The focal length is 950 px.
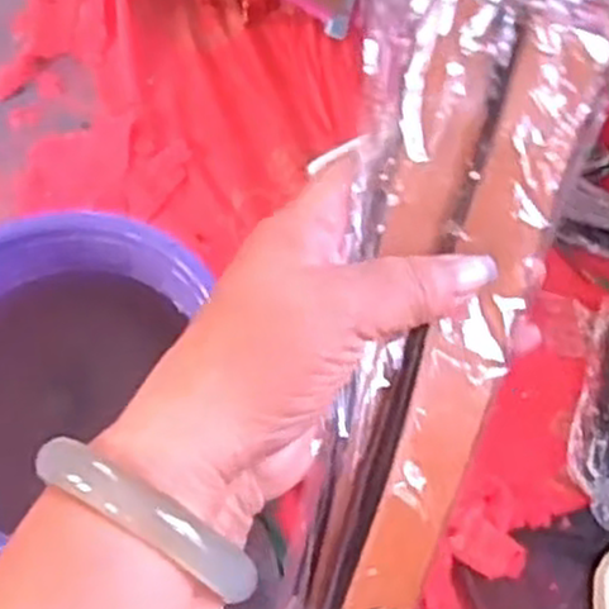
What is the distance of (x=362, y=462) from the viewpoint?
12.10 inches

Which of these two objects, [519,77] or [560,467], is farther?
[560,467]

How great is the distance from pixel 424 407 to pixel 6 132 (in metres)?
0.806

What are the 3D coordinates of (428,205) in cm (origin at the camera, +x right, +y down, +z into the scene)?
(4.0, -3.2, 30.9)

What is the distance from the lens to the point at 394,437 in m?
0.307

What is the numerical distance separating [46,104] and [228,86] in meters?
0.196

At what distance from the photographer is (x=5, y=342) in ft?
2.892

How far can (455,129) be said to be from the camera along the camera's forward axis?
0.308 metres

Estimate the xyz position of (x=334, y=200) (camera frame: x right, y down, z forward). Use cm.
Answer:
(1.0, -3.4, 31.2)

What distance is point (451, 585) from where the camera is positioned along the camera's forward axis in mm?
793

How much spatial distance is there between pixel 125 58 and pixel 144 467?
83.3 cm

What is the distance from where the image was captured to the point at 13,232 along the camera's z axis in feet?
2.712

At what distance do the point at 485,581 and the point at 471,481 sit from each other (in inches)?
3.21

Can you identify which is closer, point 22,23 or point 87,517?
point 87,517

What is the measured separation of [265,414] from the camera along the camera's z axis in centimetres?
27.6

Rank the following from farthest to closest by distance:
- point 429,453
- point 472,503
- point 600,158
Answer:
1. point 600,158
2. point 472,503
3. point 429,453

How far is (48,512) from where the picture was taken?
0.915ft

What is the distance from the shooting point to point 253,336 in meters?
0.277

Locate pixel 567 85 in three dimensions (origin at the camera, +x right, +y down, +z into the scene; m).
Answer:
(0.086, -0.072, 0.308)

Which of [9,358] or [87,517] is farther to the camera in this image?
[9,358]

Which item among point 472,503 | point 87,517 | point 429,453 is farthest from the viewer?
point 472,503

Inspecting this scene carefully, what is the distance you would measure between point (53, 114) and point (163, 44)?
144 mm

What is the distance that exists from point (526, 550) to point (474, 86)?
0.582 metres
